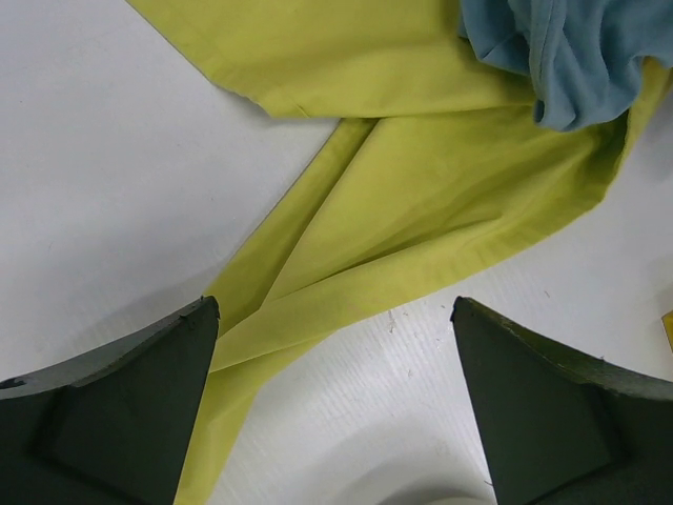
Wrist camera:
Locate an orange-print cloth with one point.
Not found.
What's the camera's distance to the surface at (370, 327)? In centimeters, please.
26.8
